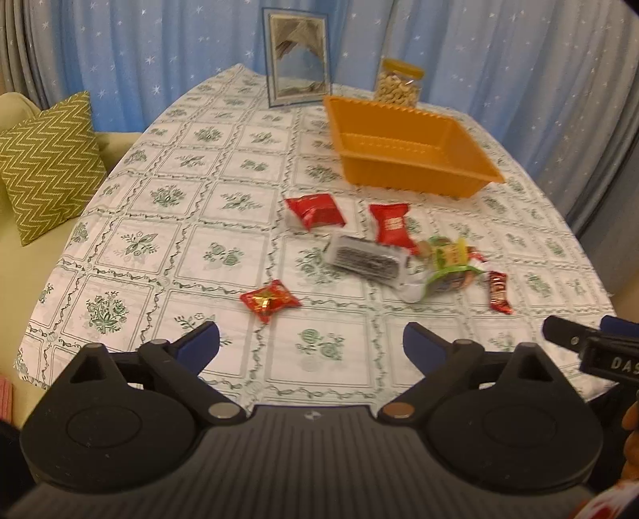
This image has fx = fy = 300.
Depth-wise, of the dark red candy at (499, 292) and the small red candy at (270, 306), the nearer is the small red candy.
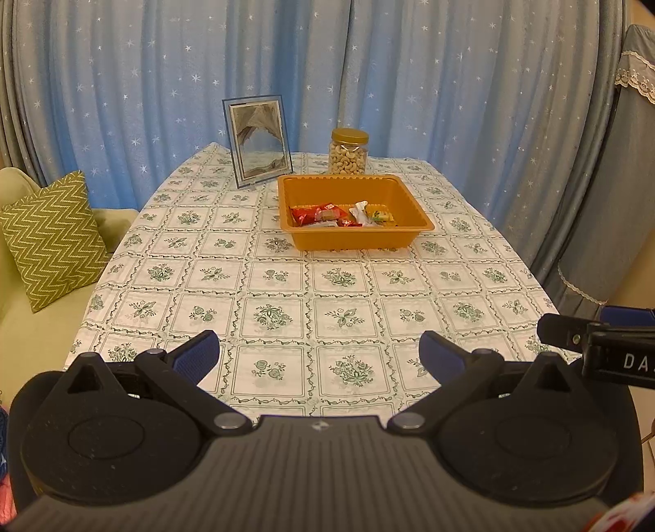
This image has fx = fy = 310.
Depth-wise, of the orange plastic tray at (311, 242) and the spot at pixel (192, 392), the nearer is the spot at pixel (192, 392).
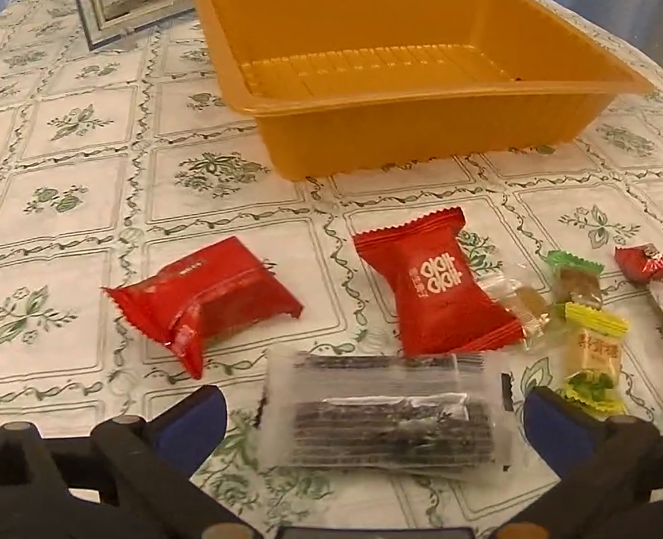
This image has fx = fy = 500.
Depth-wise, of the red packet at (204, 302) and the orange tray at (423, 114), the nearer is the red packet.
